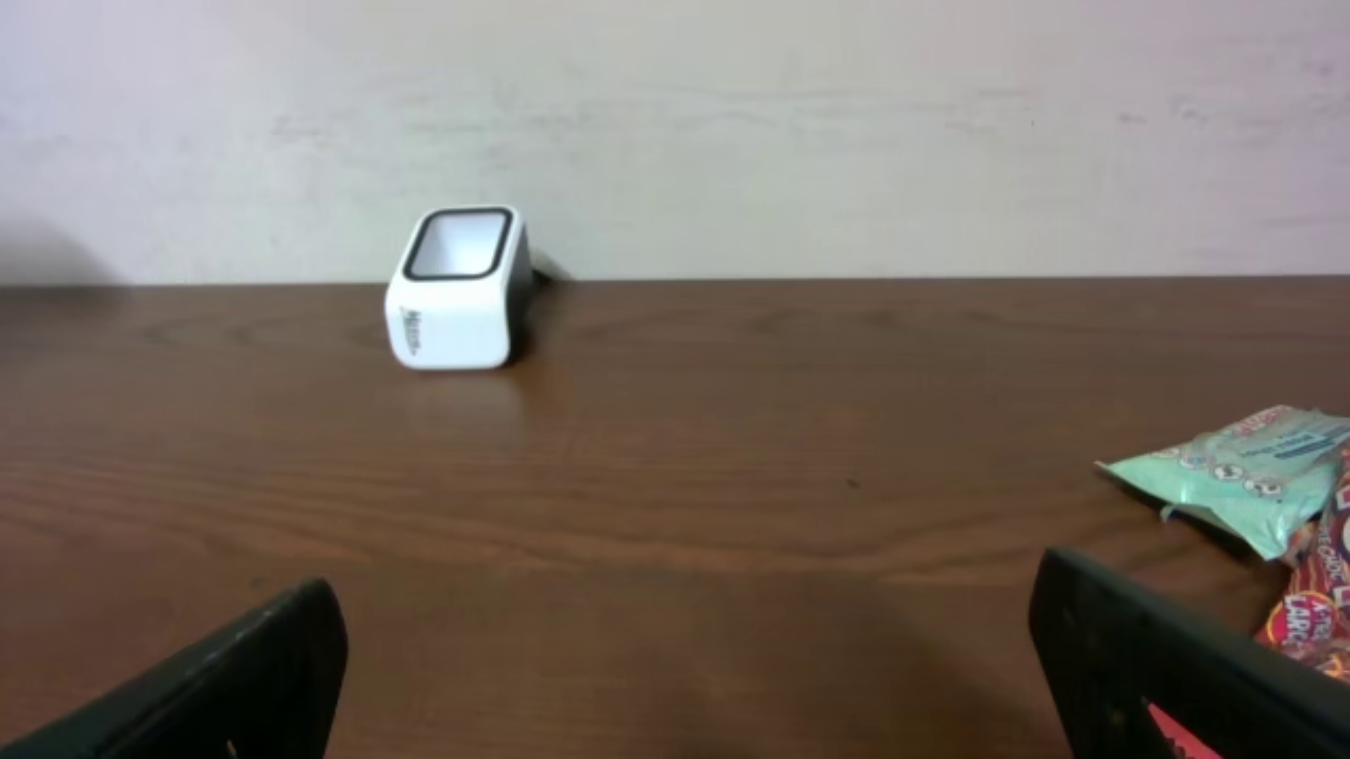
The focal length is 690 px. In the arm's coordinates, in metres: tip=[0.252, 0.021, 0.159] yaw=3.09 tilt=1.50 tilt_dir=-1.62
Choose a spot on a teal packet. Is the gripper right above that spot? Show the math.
Teal packet: pixel (1249, 477)
Spot straight below the gripper: below the picture
Error right in the picture ≈ 0.262 m
Error up in the picture ≈ 0.187 m
Picture right, in the arm's axes = (cos(yaw), sin(yaw)) = (cos(3.09), sin(3.09)) = (-0.999, 0.052)
Picture up, in the arm's axes = (-sin(yaw), cos(yaw)) = (-0.052, -0.999)
Move = error right × picture right + error up × picture up = 0.262 × (-0.999, 0.052) + 0.187 × (-0.052, -0.999) = (-0.271, -0.173) m
Target = tip + move = (0.252, 0.021) + (-0.271, -0.173) = (-0.019, -0.152) m
Length of the move = √((-0.271)² + (-0.173)²) = 0.322 m
Lined up (within 0.02 m)? 0.322 ≥ 0.02, so no
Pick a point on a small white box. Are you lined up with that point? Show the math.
Small white box: pixel (456, 296)
Spot straight below the gripper: below the picture
Error right in the picture ≈ -0.154 m
Error up in the picture ≈ 0.377 m
Picture right, in the arm's axes = (cos(yaw), sin(yaw)) = (cos(3.09), sin(3.09)) = (-0.999, 0.052)
Picture up, in the arm's axes = (-sin(yaw), cos(yaw)) = (-0.052, -0.999)
Move = error right × picture right + error up × picture up = -0.154 × (-0.999, 0.052) + 0.377 × (-0.052, -0.999) = (0.134, -0.385) m
Target = tip + move = (0.252, 0.021) + (0.134, -0.385) = (0.386, -0.364) m
Length of the move = √(0.134² + (-0.385)²) = 0.408 m
Lined up (within 0.02 m)? 0.408 ≥ 0.02, so no
